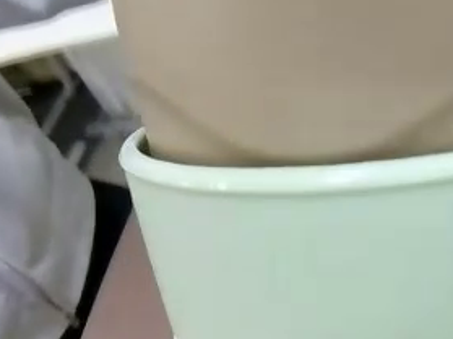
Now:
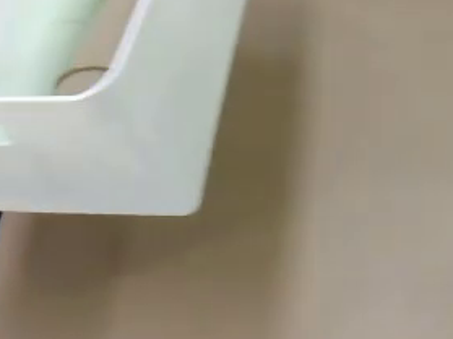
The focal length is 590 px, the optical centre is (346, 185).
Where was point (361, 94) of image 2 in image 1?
out of view
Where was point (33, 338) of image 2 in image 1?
out of view
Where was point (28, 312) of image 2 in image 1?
out of view
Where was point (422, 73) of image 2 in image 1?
out of view
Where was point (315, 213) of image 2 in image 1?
out of view
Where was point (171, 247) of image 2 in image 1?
out of view
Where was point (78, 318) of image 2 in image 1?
out of view
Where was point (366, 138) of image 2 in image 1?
out of view
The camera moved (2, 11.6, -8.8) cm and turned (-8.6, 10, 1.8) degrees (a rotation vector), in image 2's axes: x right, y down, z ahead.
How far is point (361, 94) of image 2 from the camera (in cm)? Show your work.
Same point in image 1: out of view, so can't triangulate
Depth by eye ~ 62.3 cm
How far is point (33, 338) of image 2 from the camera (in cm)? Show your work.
Same point in image 1: out of view, so can't triangulate
Depth by eye ~ 52.9 cm
